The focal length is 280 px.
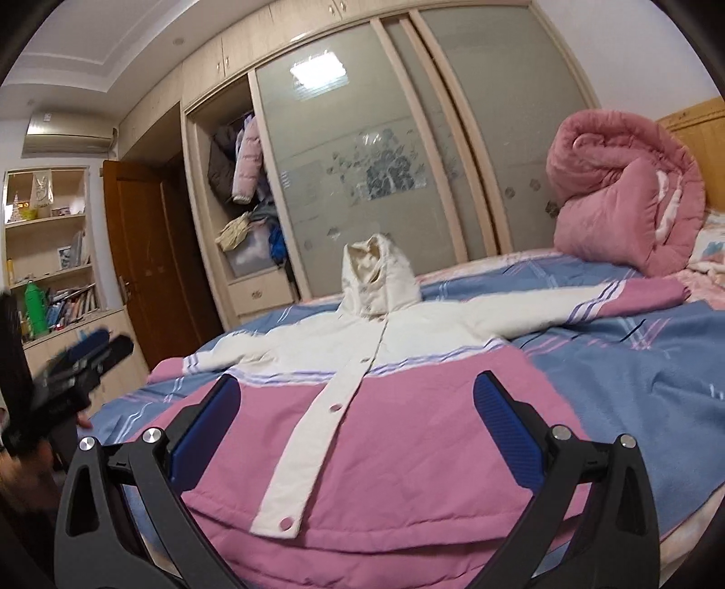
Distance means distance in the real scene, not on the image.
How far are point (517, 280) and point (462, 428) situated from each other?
0.615 metres

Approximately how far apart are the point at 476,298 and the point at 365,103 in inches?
43.76

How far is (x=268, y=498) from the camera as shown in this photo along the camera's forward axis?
198 mm

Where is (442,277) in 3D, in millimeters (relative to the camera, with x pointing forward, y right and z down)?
(1051, 325, -73)

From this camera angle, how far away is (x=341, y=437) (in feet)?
0.878

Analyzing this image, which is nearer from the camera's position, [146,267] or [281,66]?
[281,66]

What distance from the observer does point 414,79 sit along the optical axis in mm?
1054

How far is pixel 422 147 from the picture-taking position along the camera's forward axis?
1.123 m

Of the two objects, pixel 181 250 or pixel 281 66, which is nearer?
pixel 281 66

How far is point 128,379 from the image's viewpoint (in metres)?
1.190

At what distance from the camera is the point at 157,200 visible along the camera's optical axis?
1.895 m

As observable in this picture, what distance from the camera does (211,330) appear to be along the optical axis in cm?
236.7

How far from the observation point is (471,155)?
1100mm

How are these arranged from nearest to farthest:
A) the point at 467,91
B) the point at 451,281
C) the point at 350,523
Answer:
1. the point at 350,523
2. the point at 451,281
3. the point at 467,91

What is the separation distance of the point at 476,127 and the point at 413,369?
3.888 ft

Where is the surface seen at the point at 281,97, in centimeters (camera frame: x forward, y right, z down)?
(119.7, -42.0, -108.1)

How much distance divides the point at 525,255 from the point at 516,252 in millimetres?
173

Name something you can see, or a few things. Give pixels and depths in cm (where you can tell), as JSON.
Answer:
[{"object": "wardrobe", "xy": [407, 136], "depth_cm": 112.5}, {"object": "jacket", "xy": [363, 408], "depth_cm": 31.1}, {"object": "rolled quilt", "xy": [625, 200]}, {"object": "bed", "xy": [634, 385]}]
